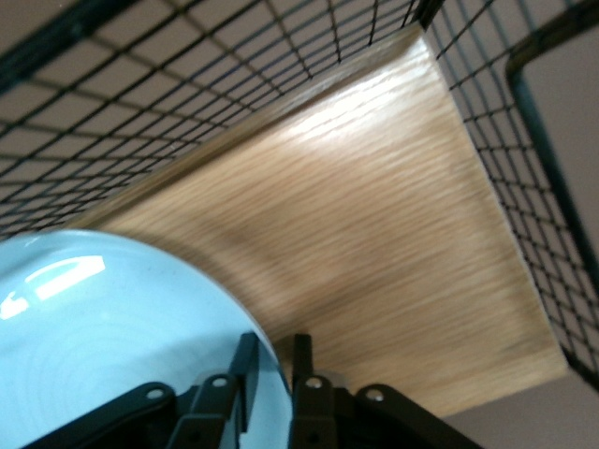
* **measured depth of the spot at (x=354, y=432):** 11 cm.
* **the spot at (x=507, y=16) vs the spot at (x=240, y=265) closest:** The spot at (x=507, y=16).
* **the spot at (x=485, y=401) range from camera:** 15 cm.
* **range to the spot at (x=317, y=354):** 16 cm.
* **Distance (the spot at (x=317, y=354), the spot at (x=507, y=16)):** 14 cm.
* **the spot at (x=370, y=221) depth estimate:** 15 cm.
